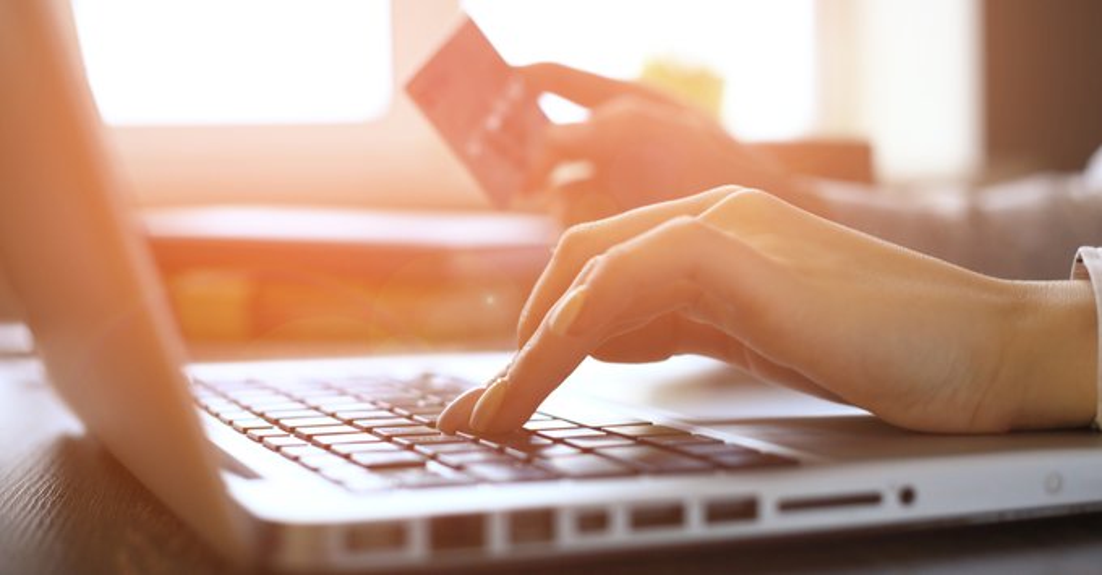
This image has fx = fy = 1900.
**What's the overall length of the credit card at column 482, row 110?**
It's 8.1 centimetres long.

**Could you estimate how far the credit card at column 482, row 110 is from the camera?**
Somewhere near 92.1 centimetres.

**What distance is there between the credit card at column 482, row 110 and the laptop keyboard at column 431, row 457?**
About 42.1 centimetres, straight-line.

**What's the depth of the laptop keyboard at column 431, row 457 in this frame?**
Depth: 52.2 centimetres.

